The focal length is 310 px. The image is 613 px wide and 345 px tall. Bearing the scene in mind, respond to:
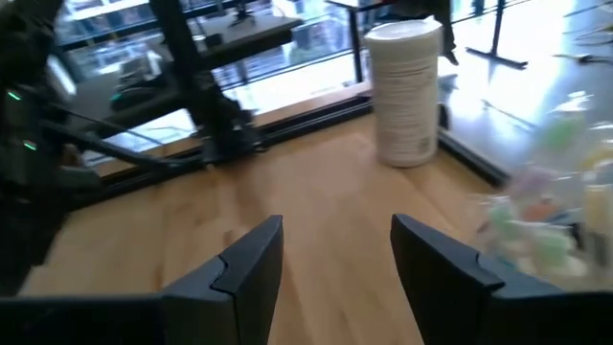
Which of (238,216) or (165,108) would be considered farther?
(165,108)

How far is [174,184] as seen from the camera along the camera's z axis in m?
0.63

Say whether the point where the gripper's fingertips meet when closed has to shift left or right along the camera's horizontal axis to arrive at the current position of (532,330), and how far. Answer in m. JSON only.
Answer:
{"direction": "right", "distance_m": 0.024}

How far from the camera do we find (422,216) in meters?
0.44

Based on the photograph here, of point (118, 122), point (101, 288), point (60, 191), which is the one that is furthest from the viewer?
point (118, 122)

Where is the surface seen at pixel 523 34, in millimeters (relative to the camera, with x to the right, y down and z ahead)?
(2097, -1371, 3051)

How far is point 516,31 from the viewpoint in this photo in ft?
10.27

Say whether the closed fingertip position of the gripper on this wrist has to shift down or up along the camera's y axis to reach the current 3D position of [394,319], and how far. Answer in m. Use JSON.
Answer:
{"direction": "down", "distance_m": 0.139}

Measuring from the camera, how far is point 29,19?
35.2 centimetres

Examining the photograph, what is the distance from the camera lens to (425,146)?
0.51m

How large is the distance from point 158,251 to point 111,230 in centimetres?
13.6

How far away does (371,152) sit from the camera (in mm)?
588

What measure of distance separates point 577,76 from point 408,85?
8.348 feet

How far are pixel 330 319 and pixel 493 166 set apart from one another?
0.33m

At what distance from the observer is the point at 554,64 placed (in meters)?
2.43

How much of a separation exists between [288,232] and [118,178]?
1.439 ft

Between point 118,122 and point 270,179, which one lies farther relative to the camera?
point 118,122

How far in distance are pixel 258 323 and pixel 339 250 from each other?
1.163 feet

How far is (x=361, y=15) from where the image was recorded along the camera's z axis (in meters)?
2.35

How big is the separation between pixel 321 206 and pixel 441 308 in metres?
0.42

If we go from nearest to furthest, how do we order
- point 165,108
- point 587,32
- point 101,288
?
point 101,288, point 165,108, point 587,32

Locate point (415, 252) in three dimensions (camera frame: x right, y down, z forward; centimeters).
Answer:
(2.9, 2.2, 8.6)

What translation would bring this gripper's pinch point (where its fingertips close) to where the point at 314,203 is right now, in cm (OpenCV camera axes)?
(-0.7, 3.3, 39.5)

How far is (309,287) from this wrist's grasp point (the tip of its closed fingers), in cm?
30.0

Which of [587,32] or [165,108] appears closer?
[165,108]

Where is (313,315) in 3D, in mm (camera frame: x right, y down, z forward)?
(1, 163, 351)

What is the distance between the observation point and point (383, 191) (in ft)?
1.62
